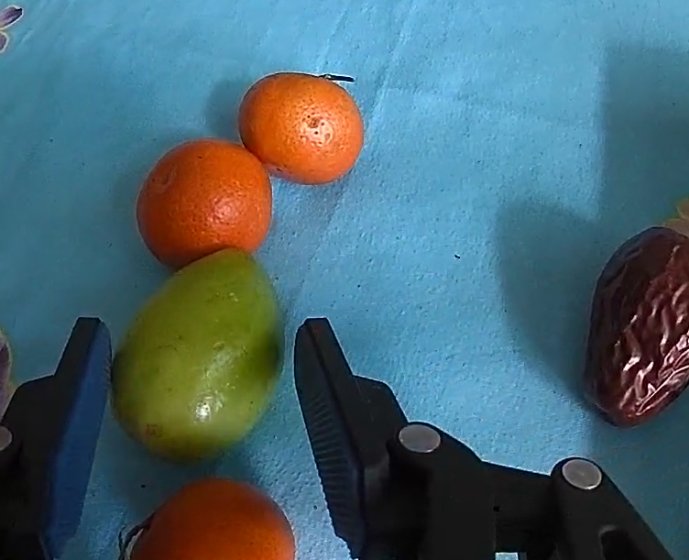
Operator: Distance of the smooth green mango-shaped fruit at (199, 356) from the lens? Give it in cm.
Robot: ~11.3 cm
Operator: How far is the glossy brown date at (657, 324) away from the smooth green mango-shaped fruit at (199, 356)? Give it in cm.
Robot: ~9.8 cm
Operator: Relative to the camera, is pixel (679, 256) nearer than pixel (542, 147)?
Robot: yes
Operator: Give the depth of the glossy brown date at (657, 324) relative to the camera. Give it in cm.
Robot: ~10.8 cm
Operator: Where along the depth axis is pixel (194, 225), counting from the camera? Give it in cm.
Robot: ~13.7 cm
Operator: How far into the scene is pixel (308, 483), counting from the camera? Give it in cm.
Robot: ~12.6 cm
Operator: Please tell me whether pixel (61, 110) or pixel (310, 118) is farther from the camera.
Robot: pixel (61, 110)
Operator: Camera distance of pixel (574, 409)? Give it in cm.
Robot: ~12.5 cm
